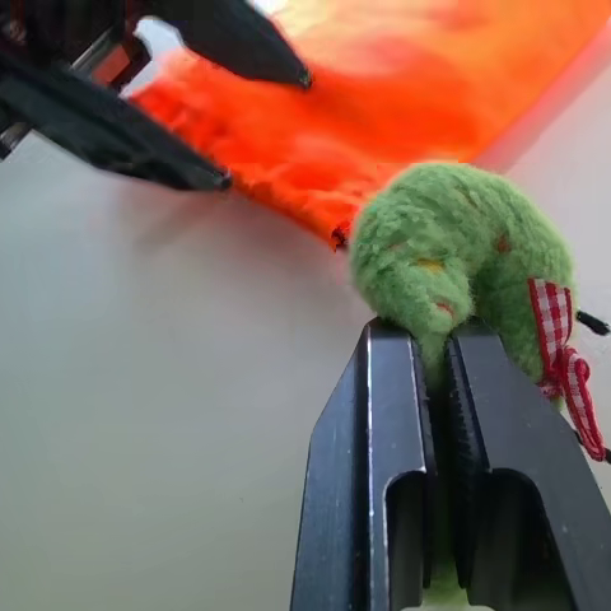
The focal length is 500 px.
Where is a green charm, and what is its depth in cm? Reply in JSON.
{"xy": [461, 260], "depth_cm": 9.0}
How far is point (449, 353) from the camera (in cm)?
7.7
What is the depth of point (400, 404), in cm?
6.5
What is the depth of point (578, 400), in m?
0.091
